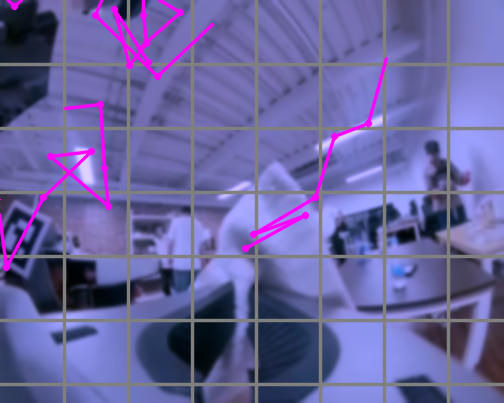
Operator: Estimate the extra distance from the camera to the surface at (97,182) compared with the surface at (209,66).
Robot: 1.02 m
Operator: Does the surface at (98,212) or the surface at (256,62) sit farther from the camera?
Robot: the surface at (98,212)
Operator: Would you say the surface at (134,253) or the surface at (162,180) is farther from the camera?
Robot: the surface at (162,180)
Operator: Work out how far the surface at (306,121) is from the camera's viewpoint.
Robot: 2.79 m
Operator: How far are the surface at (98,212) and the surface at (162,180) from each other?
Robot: 1.82 m
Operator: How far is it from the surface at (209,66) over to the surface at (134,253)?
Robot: 3.77 m
